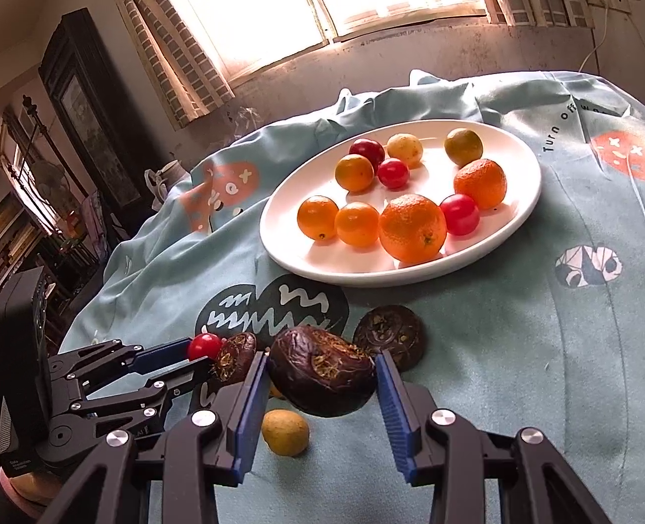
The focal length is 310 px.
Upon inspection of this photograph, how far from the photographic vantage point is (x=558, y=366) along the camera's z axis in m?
0.111

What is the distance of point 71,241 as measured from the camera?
2.107 m

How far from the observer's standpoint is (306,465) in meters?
0.138

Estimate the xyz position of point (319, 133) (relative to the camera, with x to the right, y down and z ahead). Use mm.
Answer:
(-5, -182, 406)

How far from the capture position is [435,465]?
0.198 ft

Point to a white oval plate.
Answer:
[518, 207]

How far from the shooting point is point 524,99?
27.4cm

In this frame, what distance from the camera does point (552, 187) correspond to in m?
0.186

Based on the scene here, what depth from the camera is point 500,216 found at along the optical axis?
0.199 m

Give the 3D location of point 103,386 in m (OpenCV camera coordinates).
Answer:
(-0.162, 0.088, 0.169)

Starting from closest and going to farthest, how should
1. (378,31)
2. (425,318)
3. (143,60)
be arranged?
(425,318) < (378,31) < (143,60)

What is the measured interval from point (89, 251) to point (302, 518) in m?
3.141

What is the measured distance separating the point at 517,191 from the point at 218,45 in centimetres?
134.6

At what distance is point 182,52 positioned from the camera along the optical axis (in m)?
0.910

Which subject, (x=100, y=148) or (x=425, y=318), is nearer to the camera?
(x=425, y=318)

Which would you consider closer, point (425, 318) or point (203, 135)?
point (425, 318)

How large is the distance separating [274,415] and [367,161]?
0.780 ft

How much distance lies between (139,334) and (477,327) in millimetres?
323
